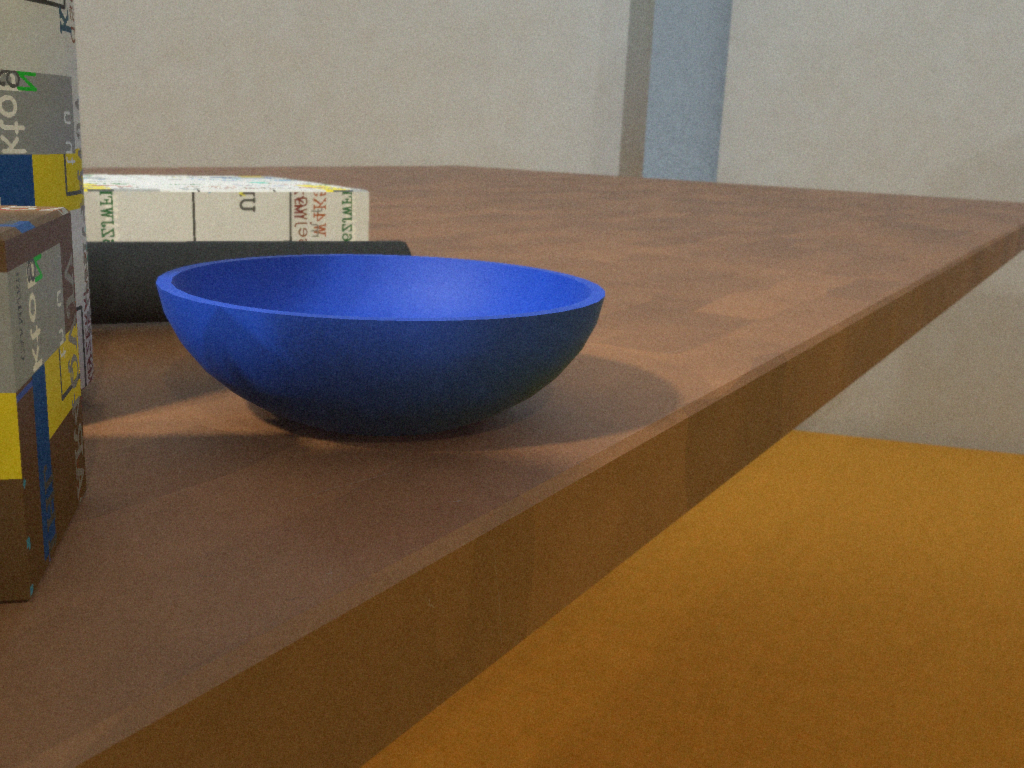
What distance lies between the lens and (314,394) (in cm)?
19.2

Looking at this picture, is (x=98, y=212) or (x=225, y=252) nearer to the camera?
(x=225, y=252)

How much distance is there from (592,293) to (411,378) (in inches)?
2.10

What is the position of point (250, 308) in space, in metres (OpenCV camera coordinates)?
(-0.048, -0.014, 0.187)

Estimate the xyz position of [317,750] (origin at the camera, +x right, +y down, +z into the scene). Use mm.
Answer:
(-27, 50, 140)

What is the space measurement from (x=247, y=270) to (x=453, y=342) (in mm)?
88

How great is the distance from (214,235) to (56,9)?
0.20 metres

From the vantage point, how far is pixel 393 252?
33.8 cm

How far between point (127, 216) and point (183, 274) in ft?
0.53

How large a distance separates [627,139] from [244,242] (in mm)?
1969

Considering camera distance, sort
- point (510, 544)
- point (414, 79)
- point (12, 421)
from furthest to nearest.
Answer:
1. point (414, 79)
2. point (510, 544)
3. point (12, 421)

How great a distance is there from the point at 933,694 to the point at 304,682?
146.3 centimetres

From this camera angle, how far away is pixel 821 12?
2453 millimetres

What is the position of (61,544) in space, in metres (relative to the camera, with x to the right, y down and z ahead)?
(-0.067, 0.024, 0.153)

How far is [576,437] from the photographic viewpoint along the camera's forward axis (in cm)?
22.0

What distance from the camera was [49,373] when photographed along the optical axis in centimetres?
14.6

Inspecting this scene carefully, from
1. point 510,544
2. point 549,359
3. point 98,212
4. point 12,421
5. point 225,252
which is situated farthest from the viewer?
point 98,212

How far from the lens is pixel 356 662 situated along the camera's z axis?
0.474ft

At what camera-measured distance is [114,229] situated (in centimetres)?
37.0

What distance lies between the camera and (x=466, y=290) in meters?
0.27

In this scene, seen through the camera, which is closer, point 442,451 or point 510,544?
point 510,544

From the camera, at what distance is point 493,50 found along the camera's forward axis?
8.743 feet
